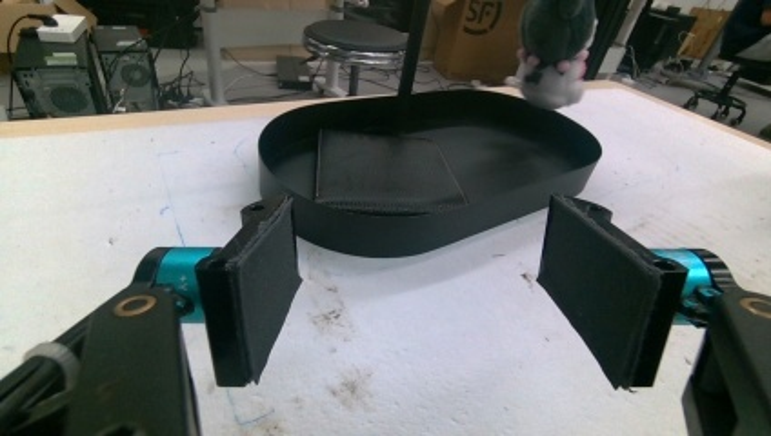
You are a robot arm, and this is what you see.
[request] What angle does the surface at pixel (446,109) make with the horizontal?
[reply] 76°.
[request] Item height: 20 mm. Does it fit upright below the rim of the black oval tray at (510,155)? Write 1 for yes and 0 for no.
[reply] 1
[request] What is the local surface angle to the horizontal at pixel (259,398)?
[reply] 0°.
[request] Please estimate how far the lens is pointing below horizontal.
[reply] 36°.
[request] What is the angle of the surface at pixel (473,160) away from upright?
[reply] 88°.
